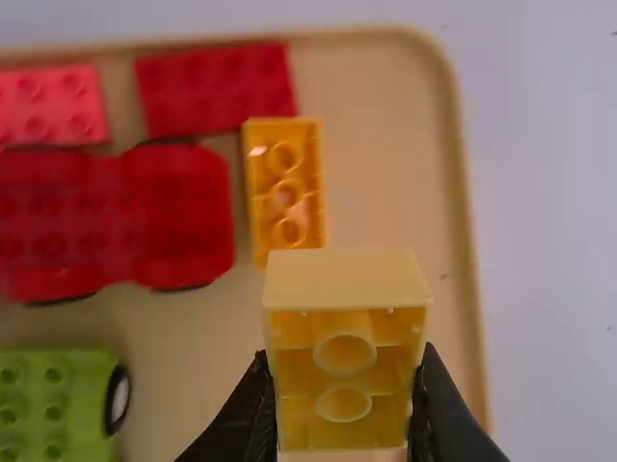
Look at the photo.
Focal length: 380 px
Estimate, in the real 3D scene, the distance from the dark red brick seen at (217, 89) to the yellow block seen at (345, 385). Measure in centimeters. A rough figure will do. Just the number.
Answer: 13
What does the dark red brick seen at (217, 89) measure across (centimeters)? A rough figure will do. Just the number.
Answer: 4
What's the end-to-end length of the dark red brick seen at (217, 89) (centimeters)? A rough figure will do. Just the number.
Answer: 6
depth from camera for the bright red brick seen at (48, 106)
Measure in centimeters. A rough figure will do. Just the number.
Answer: 15
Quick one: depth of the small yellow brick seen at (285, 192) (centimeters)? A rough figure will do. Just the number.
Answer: 16
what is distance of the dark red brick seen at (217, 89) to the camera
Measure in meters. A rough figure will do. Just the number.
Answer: 0.16
